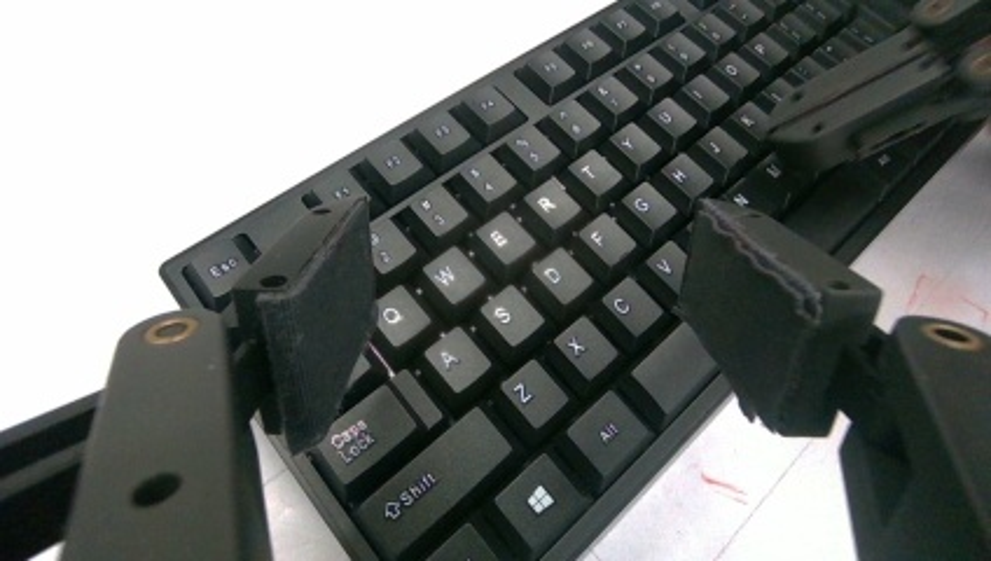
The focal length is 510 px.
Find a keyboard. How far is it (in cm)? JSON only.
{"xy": [538, 386], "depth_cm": 13.0}
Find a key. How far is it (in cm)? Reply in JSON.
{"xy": [414, 508], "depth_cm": 11.6}
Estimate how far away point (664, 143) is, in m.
0.170
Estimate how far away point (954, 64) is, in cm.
13.5
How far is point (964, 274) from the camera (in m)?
0.179
